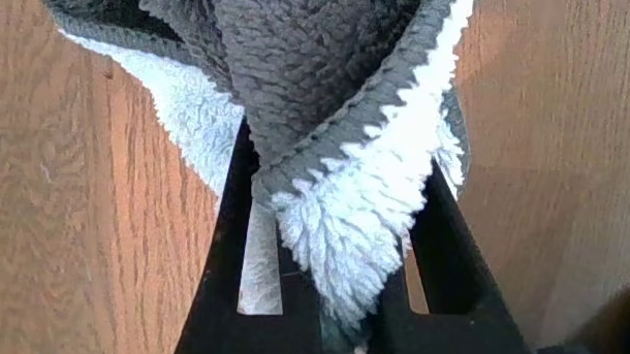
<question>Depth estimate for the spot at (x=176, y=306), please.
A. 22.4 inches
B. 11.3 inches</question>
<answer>A</answer>
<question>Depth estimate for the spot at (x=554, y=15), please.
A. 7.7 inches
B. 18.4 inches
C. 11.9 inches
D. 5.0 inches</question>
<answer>B</answer>
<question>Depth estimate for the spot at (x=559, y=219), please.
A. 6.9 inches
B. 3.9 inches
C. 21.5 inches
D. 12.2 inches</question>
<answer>C</answer>
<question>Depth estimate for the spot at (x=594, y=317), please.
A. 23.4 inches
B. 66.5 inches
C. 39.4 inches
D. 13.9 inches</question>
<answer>A</answer>
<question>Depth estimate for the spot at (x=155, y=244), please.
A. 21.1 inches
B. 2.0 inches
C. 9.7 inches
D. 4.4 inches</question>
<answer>A</answer>
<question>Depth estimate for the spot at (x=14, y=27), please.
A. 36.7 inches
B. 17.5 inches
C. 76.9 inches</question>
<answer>B</answer>
